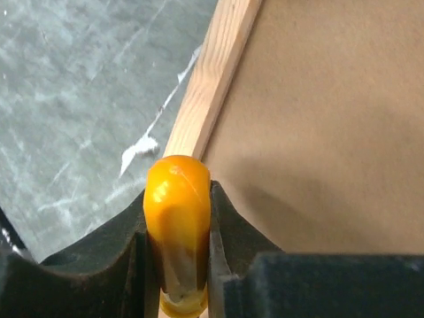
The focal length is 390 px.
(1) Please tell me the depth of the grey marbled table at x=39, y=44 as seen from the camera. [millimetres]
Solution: Depth: 244mm.
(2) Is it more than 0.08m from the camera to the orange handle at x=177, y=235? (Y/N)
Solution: Y
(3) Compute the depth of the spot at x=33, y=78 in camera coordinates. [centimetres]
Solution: Roughly 24.9cm.
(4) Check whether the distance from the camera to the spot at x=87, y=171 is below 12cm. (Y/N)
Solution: N
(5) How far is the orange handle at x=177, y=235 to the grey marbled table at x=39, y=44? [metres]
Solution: Estimated: 0.204m.
